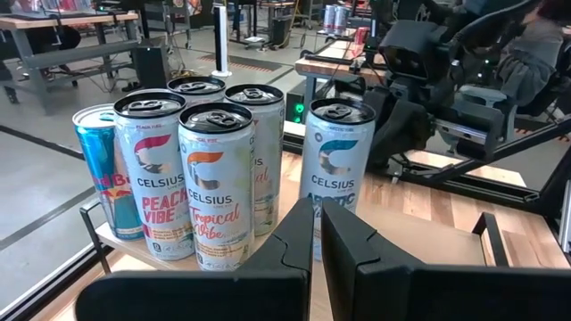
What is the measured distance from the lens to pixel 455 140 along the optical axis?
0.946 ft

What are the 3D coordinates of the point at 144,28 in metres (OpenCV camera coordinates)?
(-1.824, -1.719, 3.675)

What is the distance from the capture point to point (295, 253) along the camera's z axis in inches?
2.55

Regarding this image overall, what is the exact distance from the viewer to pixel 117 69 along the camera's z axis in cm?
359.9

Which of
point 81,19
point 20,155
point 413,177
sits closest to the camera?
point 413,177

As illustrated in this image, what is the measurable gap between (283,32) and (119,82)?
10.752 feet

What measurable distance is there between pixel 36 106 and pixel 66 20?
1.009 metres

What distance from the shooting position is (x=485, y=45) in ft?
0.914

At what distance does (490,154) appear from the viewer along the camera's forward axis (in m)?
0.263

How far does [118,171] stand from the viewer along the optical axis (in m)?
0.256

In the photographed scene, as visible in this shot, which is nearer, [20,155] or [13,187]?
[13,187]

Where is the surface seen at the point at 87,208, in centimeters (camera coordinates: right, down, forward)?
(-20.7, 4.7, 29.8)

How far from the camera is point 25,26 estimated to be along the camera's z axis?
95.77 inches

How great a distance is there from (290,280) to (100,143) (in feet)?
0.851

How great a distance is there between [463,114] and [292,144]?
0.563 m

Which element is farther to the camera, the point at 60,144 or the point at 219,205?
the point at 60,144

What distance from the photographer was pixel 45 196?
185.7cm

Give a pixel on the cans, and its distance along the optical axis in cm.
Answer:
(214, 178), 21.1 cm
